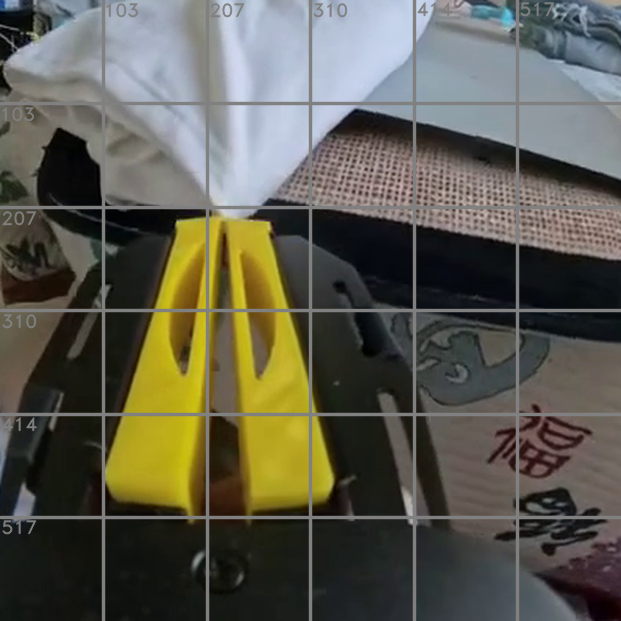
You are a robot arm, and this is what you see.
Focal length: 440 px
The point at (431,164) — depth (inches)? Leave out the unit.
9

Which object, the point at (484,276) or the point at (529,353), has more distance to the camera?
point at (529,353)

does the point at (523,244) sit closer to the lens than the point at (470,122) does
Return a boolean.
true

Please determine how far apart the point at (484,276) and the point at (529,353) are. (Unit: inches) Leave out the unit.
4

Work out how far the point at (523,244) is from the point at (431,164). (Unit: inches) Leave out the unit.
3

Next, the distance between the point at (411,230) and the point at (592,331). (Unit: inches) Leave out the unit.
4

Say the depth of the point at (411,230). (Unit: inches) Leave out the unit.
8

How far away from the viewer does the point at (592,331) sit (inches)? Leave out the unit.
8

